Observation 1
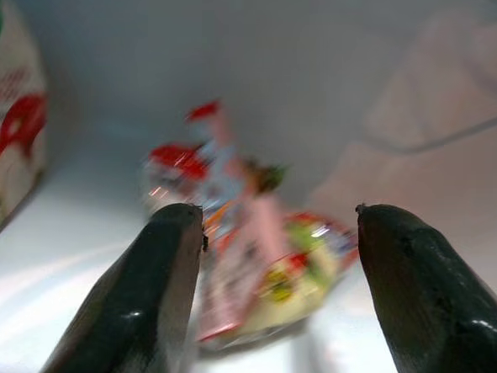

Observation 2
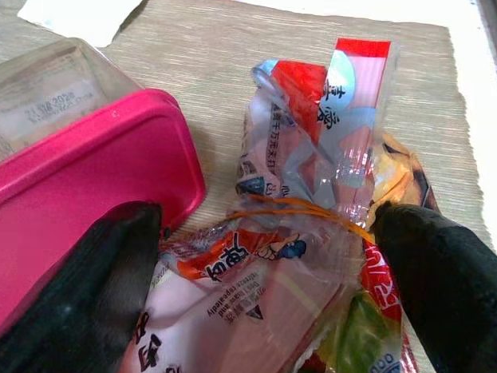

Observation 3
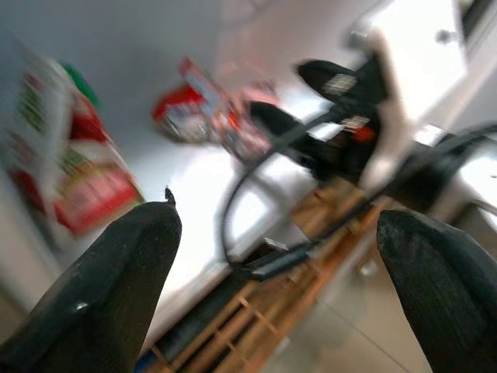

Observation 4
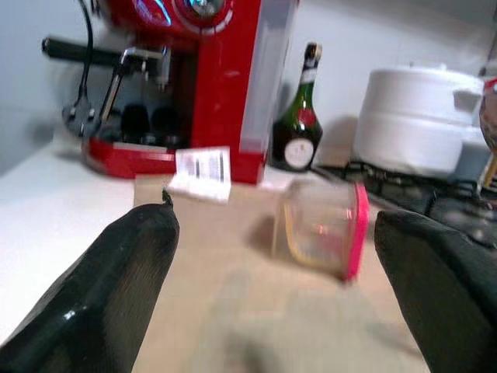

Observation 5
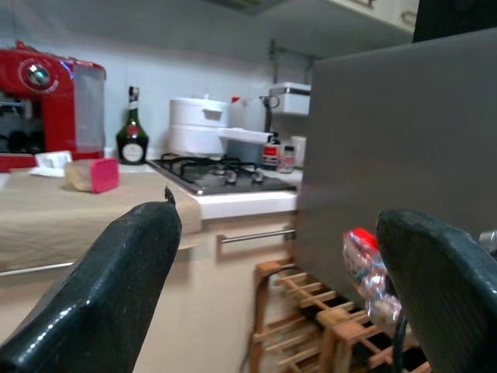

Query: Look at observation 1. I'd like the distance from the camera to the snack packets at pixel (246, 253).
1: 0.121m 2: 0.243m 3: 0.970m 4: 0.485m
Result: 1
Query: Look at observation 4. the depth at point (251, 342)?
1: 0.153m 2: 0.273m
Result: 1
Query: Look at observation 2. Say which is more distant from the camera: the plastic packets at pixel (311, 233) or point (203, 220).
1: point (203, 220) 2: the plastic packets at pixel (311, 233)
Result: 1
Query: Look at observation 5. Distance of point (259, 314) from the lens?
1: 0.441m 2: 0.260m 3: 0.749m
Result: 3
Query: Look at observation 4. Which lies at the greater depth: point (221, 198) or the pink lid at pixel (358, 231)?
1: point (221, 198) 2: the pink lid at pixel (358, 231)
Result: 1
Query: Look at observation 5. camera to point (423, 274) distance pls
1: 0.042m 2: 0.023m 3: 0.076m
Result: 3
